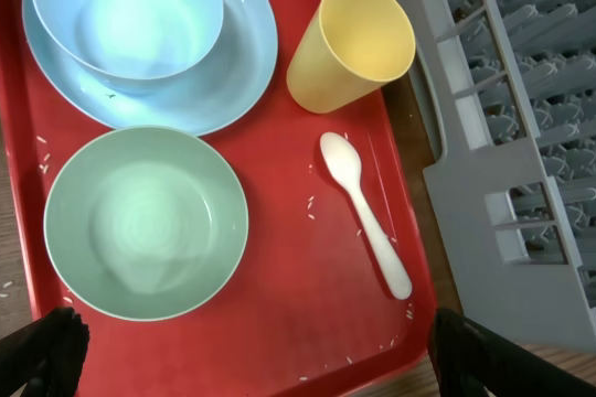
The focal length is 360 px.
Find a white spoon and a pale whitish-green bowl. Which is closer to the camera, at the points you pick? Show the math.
White spoon: at (341, 158), depth ≈ 30.9 cm
Pale whitish-green bowl: at (145, 215), depth ≈ 25.8 cm
Comparison: 25.8 < 30.9
Closer: pale whitish-green bowl
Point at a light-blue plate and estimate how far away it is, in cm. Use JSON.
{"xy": [216, 89], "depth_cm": 28.9}
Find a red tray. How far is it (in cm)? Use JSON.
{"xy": [305, 318], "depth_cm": 28.3}
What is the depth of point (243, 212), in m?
0.235
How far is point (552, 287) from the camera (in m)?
0.260
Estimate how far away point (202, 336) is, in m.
0.258
